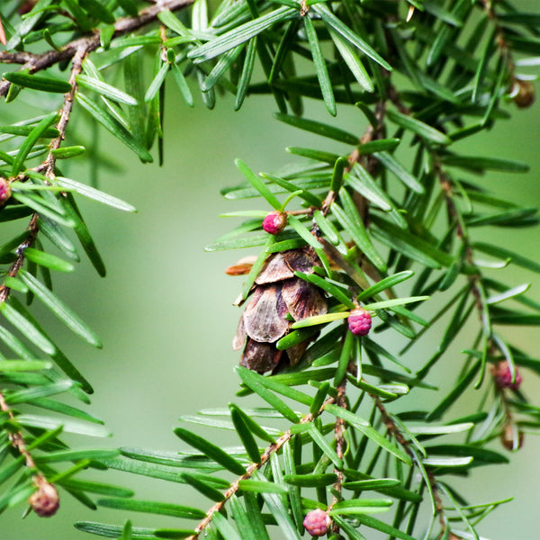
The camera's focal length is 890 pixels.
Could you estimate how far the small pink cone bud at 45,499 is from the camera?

11.7 centimetres

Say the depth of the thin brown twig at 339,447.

13.9 centimetres

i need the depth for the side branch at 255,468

13.5 centimetres

